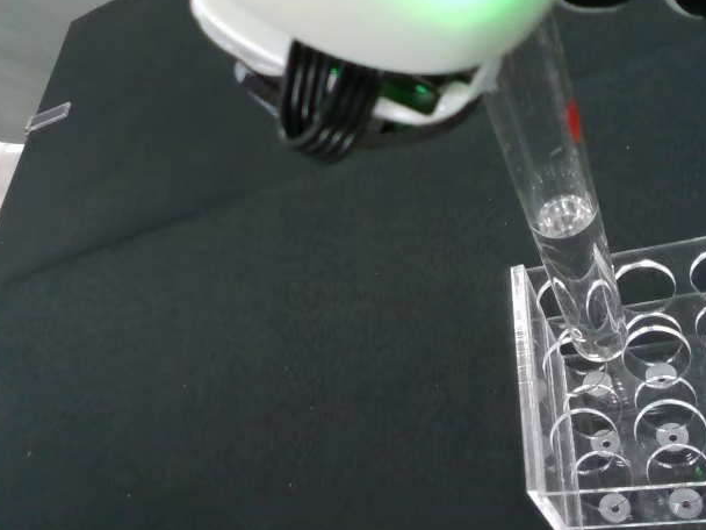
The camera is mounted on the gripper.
> Is distance camera to pixel (278, 179) smaller than 300 mm? Write 1 for yes and 0 for no.
0
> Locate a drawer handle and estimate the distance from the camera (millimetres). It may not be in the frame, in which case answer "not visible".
not visible
> Find the rack and give the pixel. It may not be in the frame, in which case answer "not visible".
(636, 451)
> Looking at this photo, what's the depth of pixel (153, 256) (millimetres)? Answer in a sentence.
By my estimate, pixel (153, 256) is 467 mm from the camera.
